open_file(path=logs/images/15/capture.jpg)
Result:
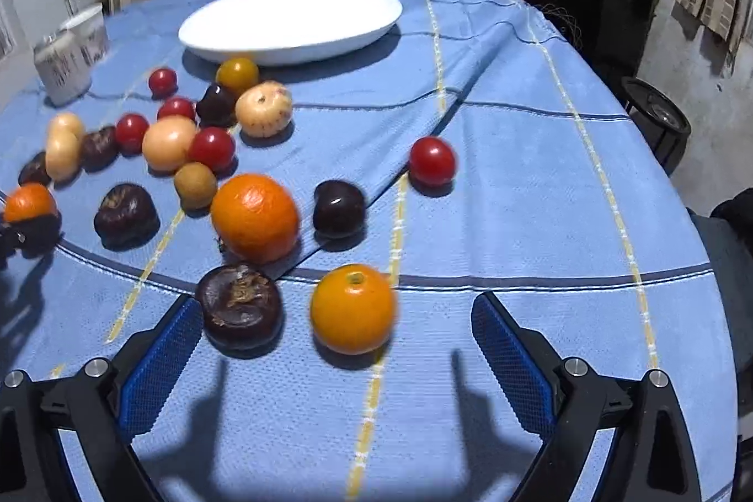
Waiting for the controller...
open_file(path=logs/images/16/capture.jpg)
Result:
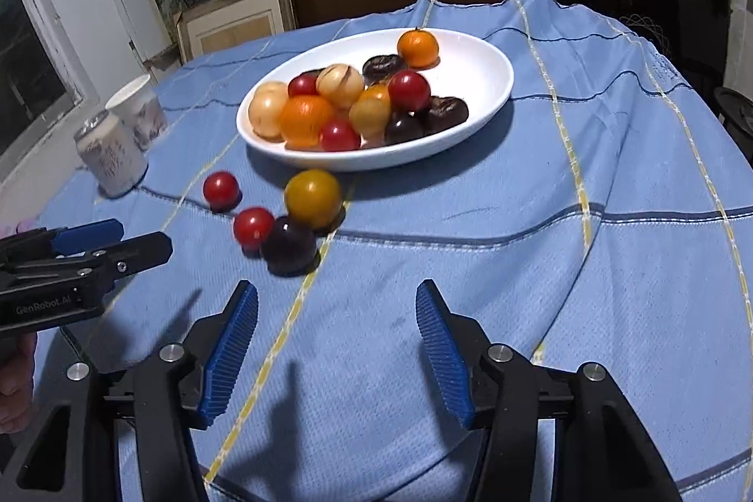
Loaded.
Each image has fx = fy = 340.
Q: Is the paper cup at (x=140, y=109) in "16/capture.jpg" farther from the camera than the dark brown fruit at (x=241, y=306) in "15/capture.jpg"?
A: Yes.
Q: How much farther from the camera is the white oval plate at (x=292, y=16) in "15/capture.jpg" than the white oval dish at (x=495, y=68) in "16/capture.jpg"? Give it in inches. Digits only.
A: 5.0
